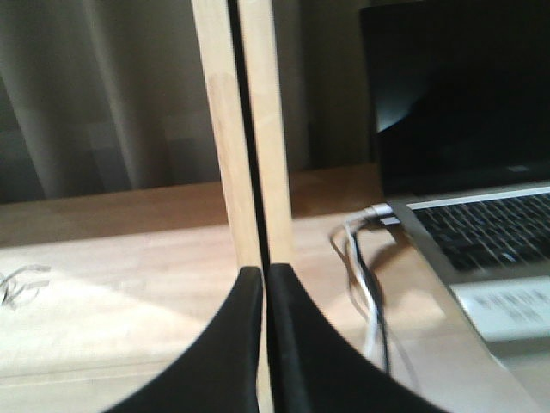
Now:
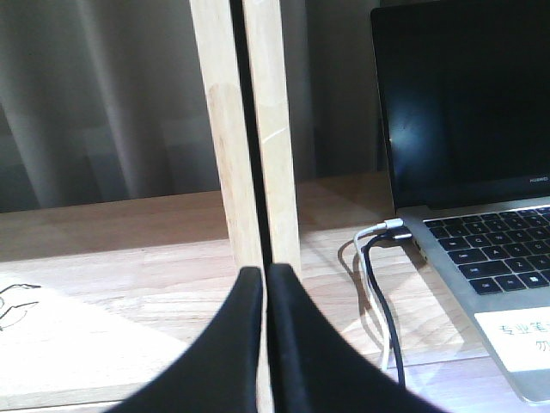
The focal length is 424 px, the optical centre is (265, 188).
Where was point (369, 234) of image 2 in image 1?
[358, 220]
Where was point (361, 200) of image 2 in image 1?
[352, 190]
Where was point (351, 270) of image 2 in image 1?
[342, 252]
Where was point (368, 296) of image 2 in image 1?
[356, 275]
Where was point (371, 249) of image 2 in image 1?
[360, 232]
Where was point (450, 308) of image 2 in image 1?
[432, 285]
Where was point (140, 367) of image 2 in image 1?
[146, 337]
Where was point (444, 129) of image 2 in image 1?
[429, 121]
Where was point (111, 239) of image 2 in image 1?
[116, 226]
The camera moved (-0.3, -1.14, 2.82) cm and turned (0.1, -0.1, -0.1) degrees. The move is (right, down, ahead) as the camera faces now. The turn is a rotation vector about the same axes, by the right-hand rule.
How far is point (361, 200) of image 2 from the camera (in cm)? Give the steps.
Match in image 1: (352, 190)
Lens distortion: small
Corrected for the turn = (352, 190) rotated by (-0.1, 0.1, 0.1) degrees = (353, 191)
Parallax in y = 191 - 200 = -9 px, too small to triangulate
Estimated depth ~ 50.2 cm
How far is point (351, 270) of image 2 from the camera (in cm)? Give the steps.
Match in image 1: (342, 252)
Lens distortion: small
Corrected for the turn = (342, 252) rotated by (-0.1, 0.1, 0.1) degrees = (343, 253)
Parallax in y = 253 - 270 = -17 px
Pixels from centre = 253 - 188 = 65 px
Depth = (focal length * move down - pixels from centre * move ahead) / parallax = (424 * (-1.14) - 65 * 2.82) / (-17) = (-483.36 - 183.3) / (-17) = -666.66 / (-17) = 39.2 cm
